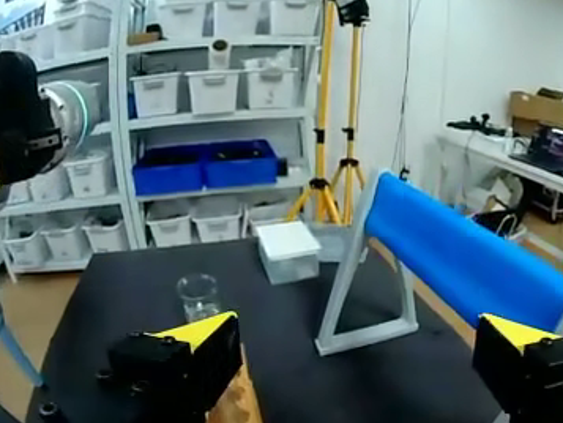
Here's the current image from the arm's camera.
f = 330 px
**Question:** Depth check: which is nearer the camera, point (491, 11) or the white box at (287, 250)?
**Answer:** The white box at (287, 250).

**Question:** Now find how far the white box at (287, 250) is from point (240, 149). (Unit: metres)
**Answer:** Around 1.692m.

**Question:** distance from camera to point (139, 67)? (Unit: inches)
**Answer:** Around 75.9in.

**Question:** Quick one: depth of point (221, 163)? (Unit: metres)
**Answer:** Around 1.806m.

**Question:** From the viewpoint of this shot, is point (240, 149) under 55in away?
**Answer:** No.

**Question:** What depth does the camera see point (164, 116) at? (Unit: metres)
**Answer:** Around 1.764m.

